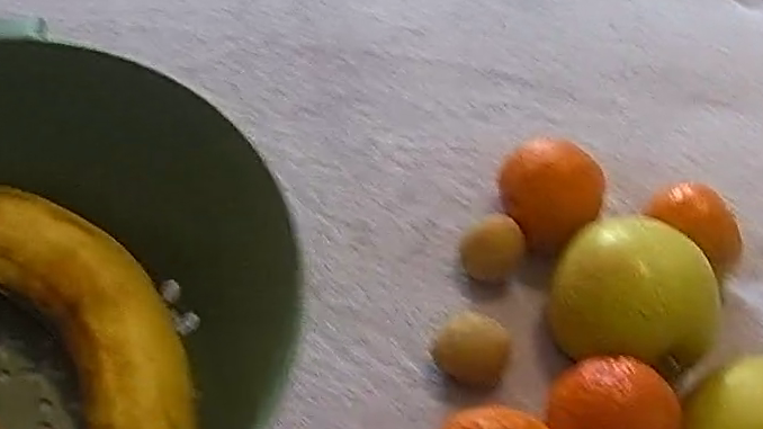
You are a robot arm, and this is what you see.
(1) In the camera's image, would moving the small round tan fruit at (469,347) straight to the left head it toward the banana at (14,240)?
Solution: yes
(2) Knock the small round tan fruit at (469,347) into the banana at (14,240): which way does the banana at (14,240) go on camera, left or right?
Solution: left
(3) If a waterline drawn on the image rose steadily from its bottom edge, which of the banana at (14,240) or the small round tan fruit at (469,347) would it reach last?
Solution: the banana
